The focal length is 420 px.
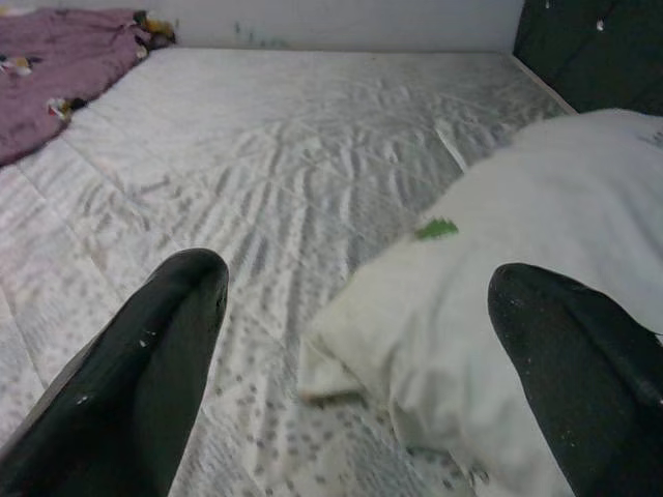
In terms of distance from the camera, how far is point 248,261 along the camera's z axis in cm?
54.5

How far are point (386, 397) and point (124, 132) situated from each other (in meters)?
0.774

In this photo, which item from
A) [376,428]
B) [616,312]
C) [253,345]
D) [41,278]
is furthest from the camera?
[41,278]

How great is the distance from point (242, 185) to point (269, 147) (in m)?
0.143

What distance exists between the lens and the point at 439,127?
0.886 meters

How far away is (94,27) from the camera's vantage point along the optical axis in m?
1.248

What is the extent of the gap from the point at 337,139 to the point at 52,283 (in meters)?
0.539

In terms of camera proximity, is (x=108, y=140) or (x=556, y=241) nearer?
(x=556, y=241)

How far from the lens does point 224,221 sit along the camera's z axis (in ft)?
2.015

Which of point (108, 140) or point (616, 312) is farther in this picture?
point (108, 140)

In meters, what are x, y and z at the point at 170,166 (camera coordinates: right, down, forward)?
(-0.289, -0.144, 0.740)

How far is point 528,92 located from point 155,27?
108.8 centimetres

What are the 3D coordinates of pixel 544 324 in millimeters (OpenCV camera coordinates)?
(41, 15, 81)

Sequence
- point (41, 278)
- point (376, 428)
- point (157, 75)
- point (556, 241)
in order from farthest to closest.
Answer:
point (157, 75)
point (41, 278)
point (376, 428)
point (556, 241)

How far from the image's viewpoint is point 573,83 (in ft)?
3.139

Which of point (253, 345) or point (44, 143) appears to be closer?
point (253, 345)

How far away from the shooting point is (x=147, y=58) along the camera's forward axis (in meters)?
1.230

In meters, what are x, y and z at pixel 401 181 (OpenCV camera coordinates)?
(0.113, -0.113, 0.714)

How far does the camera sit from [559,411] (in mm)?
78

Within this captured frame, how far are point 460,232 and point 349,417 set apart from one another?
19.4 cm

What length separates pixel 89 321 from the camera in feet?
1.529

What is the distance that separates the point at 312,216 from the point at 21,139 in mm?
594

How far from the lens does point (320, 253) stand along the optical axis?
56.1 cm
